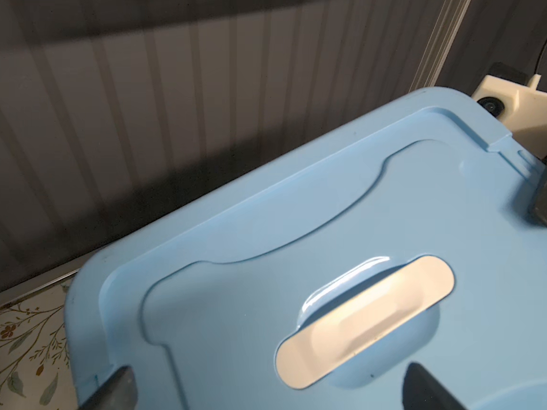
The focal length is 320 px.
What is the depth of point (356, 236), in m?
0.206
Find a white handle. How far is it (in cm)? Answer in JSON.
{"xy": [415, 287], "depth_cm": 18.9}
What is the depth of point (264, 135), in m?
0.591
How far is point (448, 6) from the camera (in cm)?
68.4
